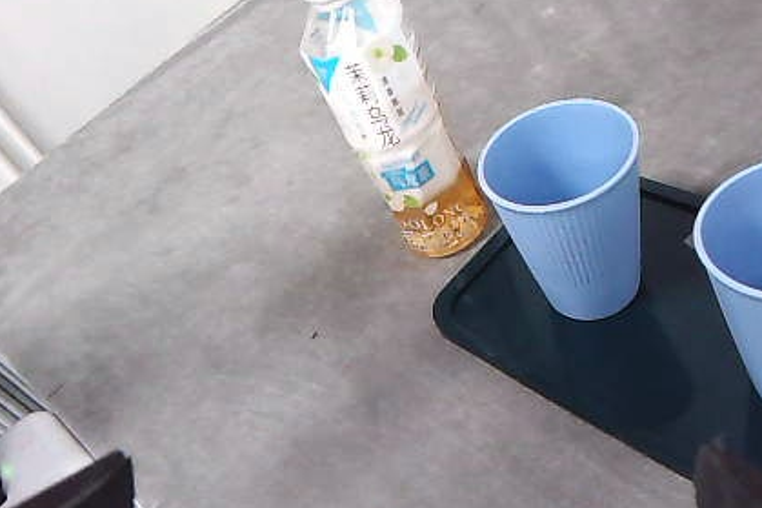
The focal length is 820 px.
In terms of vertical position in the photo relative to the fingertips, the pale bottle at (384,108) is further up.
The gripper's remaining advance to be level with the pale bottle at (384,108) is 35.5 cm.
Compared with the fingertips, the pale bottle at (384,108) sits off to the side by 1.7 cm left.
